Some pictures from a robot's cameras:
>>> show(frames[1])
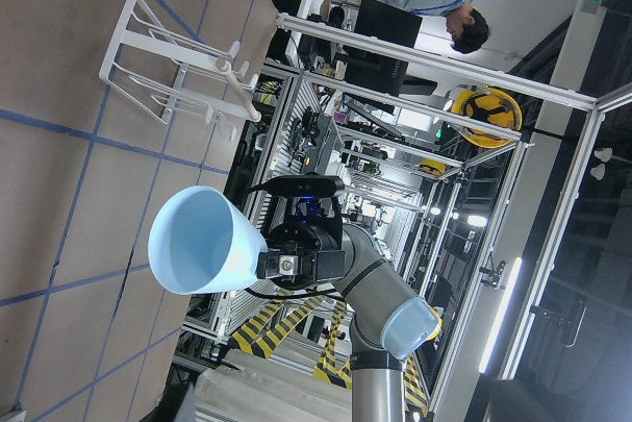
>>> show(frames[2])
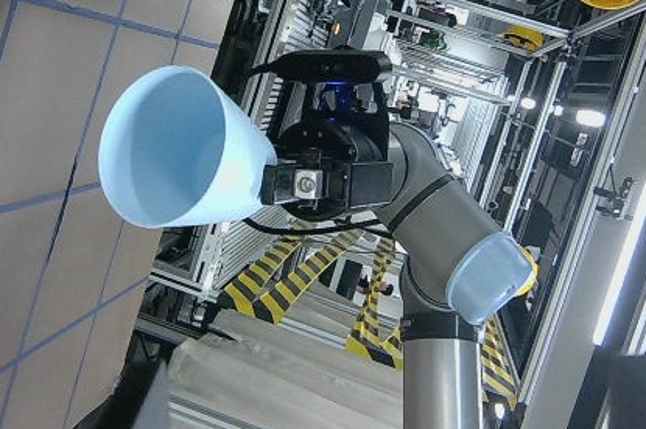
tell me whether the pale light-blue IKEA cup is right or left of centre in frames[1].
Left

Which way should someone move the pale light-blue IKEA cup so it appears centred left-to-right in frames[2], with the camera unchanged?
Right

